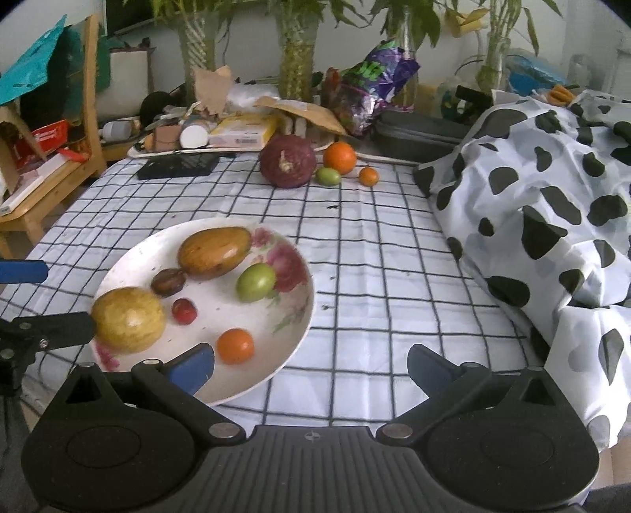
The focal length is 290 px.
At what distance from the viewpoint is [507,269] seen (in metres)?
0.260

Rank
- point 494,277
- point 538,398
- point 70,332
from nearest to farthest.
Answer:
point 538,398, point 70,332, point 494,277

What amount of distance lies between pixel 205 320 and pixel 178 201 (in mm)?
227

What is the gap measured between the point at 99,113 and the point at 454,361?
1221 mm

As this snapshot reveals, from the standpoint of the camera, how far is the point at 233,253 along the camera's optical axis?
0.261 m

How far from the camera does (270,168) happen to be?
1.214ft

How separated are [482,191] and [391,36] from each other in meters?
0.422

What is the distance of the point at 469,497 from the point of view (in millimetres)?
33

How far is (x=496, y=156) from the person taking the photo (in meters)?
0.325

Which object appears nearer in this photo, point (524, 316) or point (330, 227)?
point (524, 316)

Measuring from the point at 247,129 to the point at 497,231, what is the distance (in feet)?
1.470

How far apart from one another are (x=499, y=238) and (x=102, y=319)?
1.275 feet

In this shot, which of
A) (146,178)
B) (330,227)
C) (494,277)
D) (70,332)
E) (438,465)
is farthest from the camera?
(146,178)

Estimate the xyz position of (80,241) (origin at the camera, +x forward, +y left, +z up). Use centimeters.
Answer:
(31.8, 32.6, 4.6)

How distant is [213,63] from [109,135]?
1.723 feet

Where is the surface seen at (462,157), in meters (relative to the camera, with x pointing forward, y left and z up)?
(0.364, -0.216, 0.170)

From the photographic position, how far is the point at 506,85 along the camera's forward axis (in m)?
0.475

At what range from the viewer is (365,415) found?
0.193 m

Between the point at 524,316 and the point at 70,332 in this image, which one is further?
the point at 524,316

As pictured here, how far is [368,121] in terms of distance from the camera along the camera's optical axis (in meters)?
0.481

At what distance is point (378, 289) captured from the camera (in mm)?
278

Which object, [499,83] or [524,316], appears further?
[499,83]

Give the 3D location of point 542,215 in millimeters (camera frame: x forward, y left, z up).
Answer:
(258, -263, 68)
